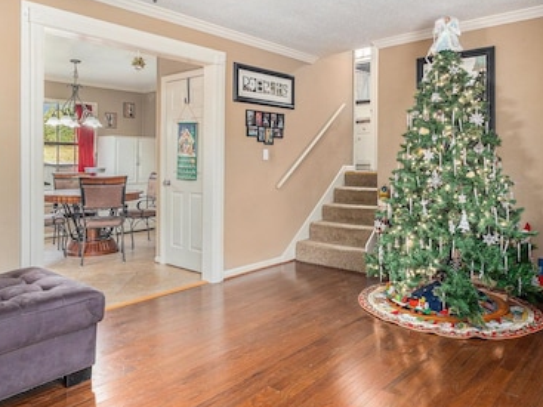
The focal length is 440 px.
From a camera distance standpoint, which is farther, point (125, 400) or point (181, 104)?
point (181, 104)

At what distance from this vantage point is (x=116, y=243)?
578 cm

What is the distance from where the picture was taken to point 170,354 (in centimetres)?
270

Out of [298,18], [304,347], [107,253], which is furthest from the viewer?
[107,253]

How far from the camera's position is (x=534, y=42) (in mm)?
3566

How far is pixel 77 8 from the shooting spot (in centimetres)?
319

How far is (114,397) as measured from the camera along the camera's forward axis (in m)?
2.23

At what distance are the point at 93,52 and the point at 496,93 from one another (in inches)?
189

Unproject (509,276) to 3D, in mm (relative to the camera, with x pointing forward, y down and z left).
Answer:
(3274, 543, -1810)

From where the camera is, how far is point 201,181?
448cm

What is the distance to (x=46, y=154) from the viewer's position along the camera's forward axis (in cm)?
743

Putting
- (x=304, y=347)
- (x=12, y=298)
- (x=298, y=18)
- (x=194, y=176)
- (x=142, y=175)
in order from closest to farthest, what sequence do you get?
(x=12, y=298) < (x=304, y=347) < (x=298, y=18) < (x=194, y=176) < (x=142, y=175)

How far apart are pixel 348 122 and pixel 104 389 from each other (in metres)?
4.60

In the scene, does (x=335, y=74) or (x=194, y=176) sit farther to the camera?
(x=335, y=74)

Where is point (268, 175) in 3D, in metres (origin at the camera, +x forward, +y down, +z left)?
(4.77, -0.32, 0.02)

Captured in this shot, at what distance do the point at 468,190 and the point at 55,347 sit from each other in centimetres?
271

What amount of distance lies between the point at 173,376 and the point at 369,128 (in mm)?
5198

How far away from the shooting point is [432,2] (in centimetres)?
336

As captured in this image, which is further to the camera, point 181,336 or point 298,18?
point 298,18

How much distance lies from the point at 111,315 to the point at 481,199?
283cm

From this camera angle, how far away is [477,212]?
9.86 ft

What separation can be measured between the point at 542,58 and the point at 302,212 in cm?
289

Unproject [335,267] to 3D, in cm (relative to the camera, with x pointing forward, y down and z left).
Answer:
(477, 68, -70)
